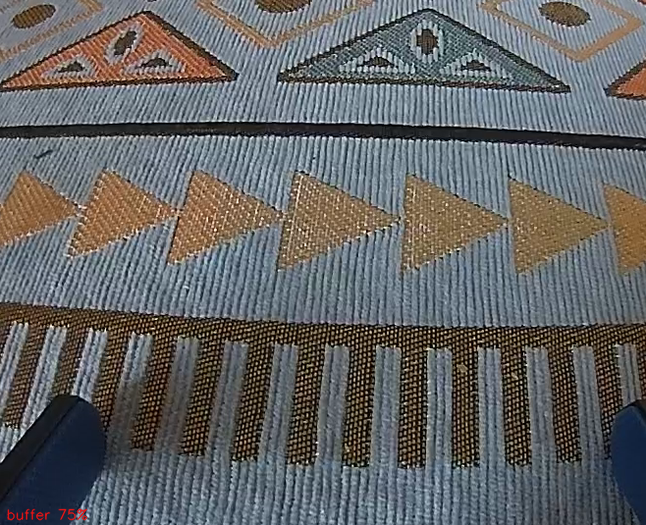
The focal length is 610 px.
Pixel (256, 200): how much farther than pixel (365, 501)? ~4.0 cm
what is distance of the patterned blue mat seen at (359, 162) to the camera ~15.3 cm
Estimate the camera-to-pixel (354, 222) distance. ~14.3 cm
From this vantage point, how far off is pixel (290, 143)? ~15.7 cm
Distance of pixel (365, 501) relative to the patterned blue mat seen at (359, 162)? ~8.4 cm
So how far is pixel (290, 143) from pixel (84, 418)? ~8.8 cm
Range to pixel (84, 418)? ~10.7 cm
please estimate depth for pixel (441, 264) ~13.5 cm
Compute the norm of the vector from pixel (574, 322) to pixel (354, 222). ~5.6 cm
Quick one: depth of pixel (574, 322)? ~12.5 cm
